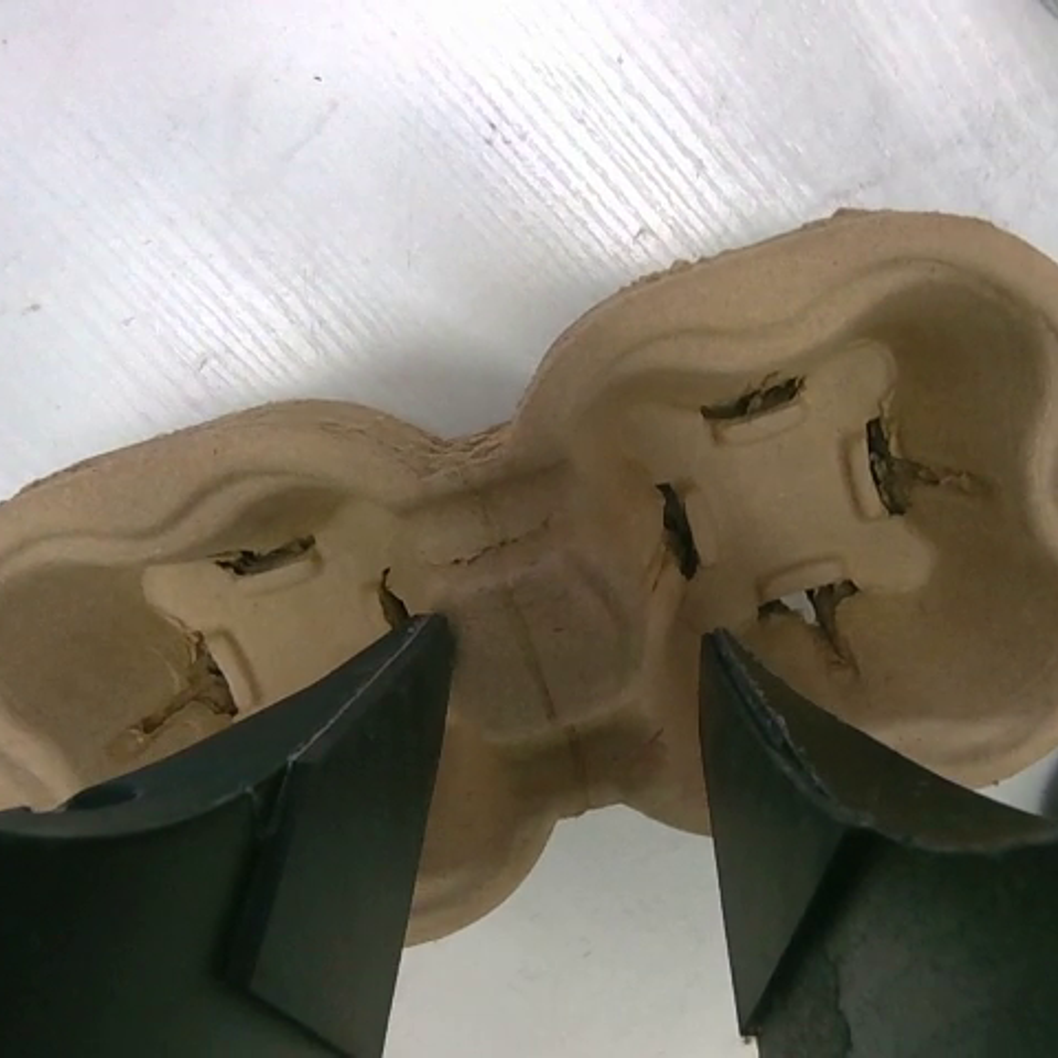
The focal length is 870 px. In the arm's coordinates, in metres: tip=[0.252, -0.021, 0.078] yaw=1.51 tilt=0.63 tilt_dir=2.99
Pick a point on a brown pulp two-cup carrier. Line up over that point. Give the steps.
Brown pulp two-cup carrier: pixel (935, 508)
Going straight down, the gripper lands at: (570, 635)
Offset right in the image ~ 0.075 m
Offset up in the image ~ 0.016 m
Image right, in the arm's axes = (cos(yaw), sin(yaw)) = (cos(1.51), sin(1.51)) = (0.061, 0.998)
Image up, in the arm's axes = (-sin(yaw), cos(yaw)) = (-0.998, 0.061)
Move = offset right * image right + offset up * image up = 0.075 * (0.061, 0.998) + 0.016 * (-0.998, 0.061) = (-0.011, 0.076) m
New position = tip + move = (0.252, -0.021) + (-0.011, 0.076) = (0.241, 0.055) m
Length of the move = sqrt((-0.011)**2 + 0.076**2) = 0.077 m
Lined up already (within 0.02 m)? 0.077 >= 0.02, so no
